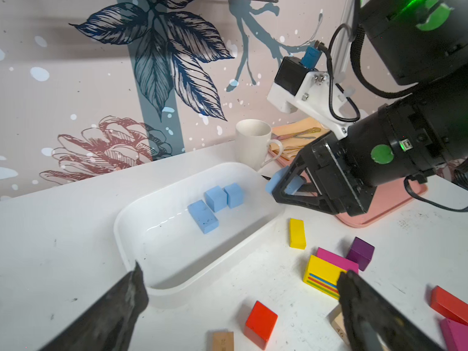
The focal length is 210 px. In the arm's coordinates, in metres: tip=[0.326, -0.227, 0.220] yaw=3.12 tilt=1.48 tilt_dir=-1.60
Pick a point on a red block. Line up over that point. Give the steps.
Red block: pixel (262, 319)
Spot straight below the gripper: below the picture
Gap right in the picture ≈ 0.036 m
Gap up in the picture ≈ 0.059 m
Picture right, in the arm's axes = (cos(yaw), sin(yaw)) = (cos(3.12), sin(3.12)) = (-1.000, 0.022)
Picture up, in the arm's axes = (-sin(yaw), cos(yaw)) = (-0.022, -1.000)
Move = gap right × picture right + gap up × picture up = 0.036 × (-1.000, 0.022) + 0.059 × (-0.022, -1.000) = (-0.037, -0.058) m
Target = tip + move = (0.326, -0.227) + (-0.037, -0.058) = (0.289, -0.285) m
Distance to move = √((-0.037)² + (-0.058)²) = 0.069 m
Lined up before moving (within 0.02 m)? 0.069 ≥ 0.02, so no
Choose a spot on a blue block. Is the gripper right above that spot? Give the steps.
Blue block: pixel (200, 212)
Spot straight below the gripper: below the picture
Gap right in the picture ≈ -0.061 m
Gap up in the picture ≈ 0.219 m
Picture right, in the arm's axes = (cos(yaw), sin(yaw)) = (cos(3.12), sin(3.12)) = (-1.000, 0.022)
Picture up, in the arm's axes = (-sin(yaw), cos(yaw)) = (-0.022, -1.000)
Move = gap right × picture right + gap up × picture up = -0.061 × (-1.000, 0.022) + 0.219 × (-0.022, -1.000) = (0.056, -0.220) m
Target = tip + move = (0.326, -0.227) + (0.056, -0.220) = (0.382, -0.447) m
Distance to move = √(0.056² + (-0.220)²) = 0.227 m
Lined up (within 0.02 m)? 0.227 ≥ 0.02, so no
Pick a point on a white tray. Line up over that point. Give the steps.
White tray: pixel (184, 258)
Spot straight below the gripper: below the picture
Gap right in the picture ≈ -0.076 m
Gap up in the picture ≈ 0.143 m
Picture right, in the arm's axes = (cos(yaw), sin(yaw)) = (cos(3.12), sin(3.12)) = (-1.000, 0.022)
Picture up, in the arm's axes = (-sin(yaw), cos(yaw)) = (-0.022, -1.000)
Move = gap right × picture right + gap up × picture up = -0.076 × (-1.000, 0.022) + 0.143 × (-0.022, -1.000) = (0.073, -0.145) m
Target = tip + move = (0.326, -0.227) + (0.073, -0.145) = (0.399, -0.372) m
Distance to move = √(0.073² + (-0.145)²) = 0.162 m
Lined up before moving (within 0.02 m)? 0.162 ≥ 0.02, so no
